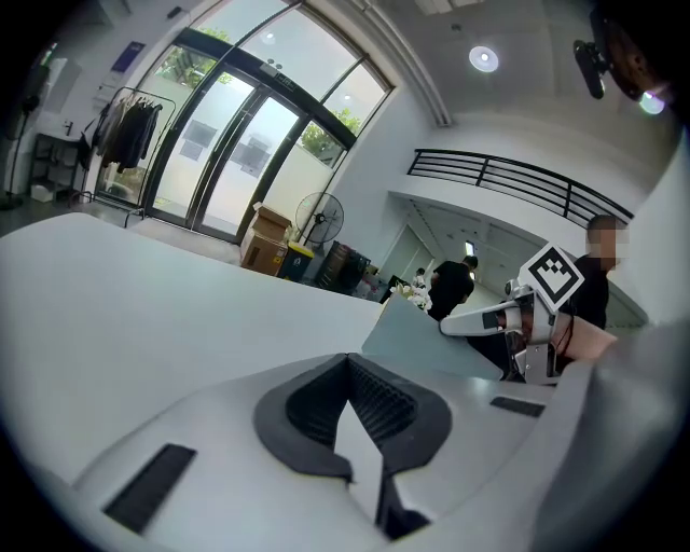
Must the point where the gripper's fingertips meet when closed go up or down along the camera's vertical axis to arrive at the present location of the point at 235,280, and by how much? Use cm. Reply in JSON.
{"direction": "up", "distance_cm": 4.1}

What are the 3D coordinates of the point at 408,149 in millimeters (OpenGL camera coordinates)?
(1406, 2857, -3016)

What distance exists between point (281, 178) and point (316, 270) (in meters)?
1.693

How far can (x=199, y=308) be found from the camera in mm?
196

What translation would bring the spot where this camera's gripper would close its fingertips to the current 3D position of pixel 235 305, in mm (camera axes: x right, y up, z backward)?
(-202, 0, -144)

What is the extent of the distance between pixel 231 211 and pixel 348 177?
6.747 feet

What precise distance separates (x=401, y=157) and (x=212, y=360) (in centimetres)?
420.5

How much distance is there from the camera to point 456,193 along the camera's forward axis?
2290 millimetres

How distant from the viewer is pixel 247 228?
2361mm

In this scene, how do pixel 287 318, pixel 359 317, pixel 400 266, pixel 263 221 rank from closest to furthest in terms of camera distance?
pixel 287 318, pixel 359 317, pixel 263 221, pixel 400 266

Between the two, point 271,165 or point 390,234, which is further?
point 390,234

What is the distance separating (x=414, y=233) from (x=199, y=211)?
5201mm

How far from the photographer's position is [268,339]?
9.20 inches

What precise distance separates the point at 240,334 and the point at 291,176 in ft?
9.453

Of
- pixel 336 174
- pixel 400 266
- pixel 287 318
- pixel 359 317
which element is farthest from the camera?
pixel 400 266

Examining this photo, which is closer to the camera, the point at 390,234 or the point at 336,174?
the point at 336,174

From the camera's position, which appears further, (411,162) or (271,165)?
(411,162)

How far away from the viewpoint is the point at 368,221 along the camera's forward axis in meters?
3.401

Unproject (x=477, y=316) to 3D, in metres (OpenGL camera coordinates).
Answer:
(0.162, -0.051, -0.167)

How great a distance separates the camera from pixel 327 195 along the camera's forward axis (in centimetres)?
269.4

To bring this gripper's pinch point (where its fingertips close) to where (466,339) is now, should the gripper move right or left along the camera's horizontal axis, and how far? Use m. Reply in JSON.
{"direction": "right", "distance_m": 0.162}

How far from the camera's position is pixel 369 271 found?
13.757 ft

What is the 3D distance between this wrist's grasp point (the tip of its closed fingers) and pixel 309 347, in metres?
0.189

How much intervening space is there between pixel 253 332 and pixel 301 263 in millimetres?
2059

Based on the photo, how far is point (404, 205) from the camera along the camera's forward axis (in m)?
3.816

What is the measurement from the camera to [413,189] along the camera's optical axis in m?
2.862

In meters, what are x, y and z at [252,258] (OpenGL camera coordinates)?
(-1.157, 0.215, -1.867)
